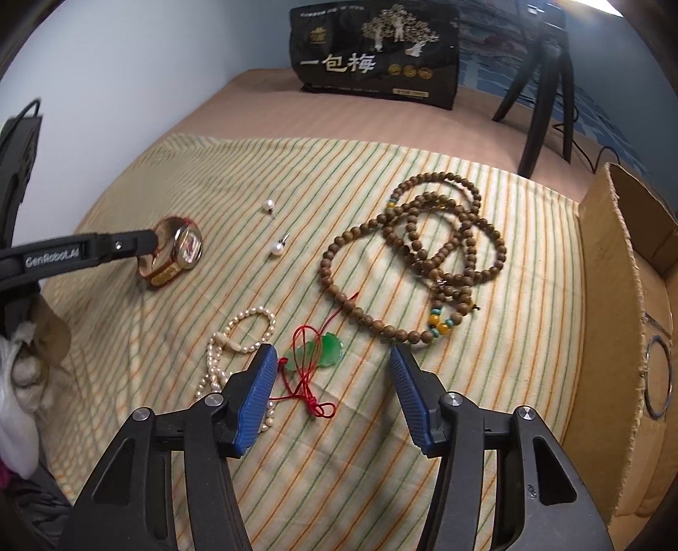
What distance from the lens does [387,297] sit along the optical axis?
14.1 centimetres

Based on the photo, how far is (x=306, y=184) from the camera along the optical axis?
0.20m

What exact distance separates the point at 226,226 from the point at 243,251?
33mm

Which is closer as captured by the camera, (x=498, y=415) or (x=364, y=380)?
(x=498, y=415)

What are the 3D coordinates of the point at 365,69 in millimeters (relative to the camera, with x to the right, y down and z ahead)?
(42, -278, 257)

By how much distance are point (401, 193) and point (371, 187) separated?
2.4cm

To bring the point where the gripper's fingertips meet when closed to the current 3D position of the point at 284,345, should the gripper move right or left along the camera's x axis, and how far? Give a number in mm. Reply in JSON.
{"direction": "left", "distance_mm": 28}

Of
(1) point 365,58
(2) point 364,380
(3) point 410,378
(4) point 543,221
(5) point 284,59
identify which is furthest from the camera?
(5) point 284,59

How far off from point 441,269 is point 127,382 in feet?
0.75

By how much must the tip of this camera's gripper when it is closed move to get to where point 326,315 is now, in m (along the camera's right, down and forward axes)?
(-0.005, -0.018, 0.012)

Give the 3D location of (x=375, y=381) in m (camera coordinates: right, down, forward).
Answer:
(0.020, 0.049, 0.120)

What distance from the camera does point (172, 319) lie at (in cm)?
15.3

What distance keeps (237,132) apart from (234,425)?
0.33m

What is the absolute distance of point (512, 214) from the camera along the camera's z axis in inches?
6.27

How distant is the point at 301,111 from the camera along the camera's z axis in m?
0.28

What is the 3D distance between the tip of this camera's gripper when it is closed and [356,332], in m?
0.01

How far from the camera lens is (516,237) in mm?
149

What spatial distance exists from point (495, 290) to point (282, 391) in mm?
133

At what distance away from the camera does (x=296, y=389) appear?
0.399 feet

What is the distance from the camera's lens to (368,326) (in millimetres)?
134

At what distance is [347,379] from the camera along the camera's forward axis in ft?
0.40

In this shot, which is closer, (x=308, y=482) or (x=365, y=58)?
(x=308, y=482)

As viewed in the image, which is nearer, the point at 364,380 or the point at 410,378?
the point at 410,378

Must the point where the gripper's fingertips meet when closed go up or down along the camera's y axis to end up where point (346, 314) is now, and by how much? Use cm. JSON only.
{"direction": "up", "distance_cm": 1.9}

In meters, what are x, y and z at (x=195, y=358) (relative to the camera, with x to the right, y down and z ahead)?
(-0.084, 0.046, 0.138)

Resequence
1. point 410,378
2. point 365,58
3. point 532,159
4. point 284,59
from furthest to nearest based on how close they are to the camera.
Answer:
point 284,59 → point 365,58 → point 532,159 → point 410,378

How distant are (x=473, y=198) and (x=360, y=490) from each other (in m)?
0.19
